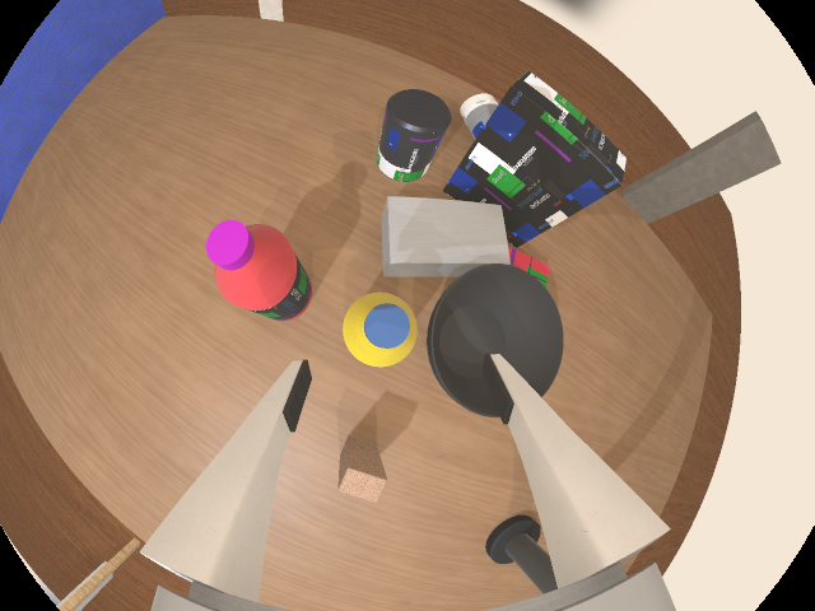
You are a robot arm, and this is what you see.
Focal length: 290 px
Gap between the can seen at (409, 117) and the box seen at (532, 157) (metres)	0.033
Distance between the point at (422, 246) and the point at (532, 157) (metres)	0.147
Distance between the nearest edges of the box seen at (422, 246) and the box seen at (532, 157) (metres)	0.005
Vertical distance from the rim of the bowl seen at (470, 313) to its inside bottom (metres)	0.077
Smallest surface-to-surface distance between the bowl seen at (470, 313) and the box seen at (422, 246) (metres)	0.008
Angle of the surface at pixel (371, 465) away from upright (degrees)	0
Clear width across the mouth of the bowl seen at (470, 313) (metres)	0.152
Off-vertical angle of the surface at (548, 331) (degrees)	11
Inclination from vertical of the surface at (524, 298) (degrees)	20
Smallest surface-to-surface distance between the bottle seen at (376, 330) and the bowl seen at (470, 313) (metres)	0.017
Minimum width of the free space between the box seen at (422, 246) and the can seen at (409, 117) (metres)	0.055
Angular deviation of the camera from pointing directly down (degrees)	14
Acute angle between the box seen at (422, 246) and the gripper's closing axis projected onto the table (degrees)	1
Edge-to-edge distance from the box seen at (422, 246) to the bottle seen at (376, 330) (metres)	0.039
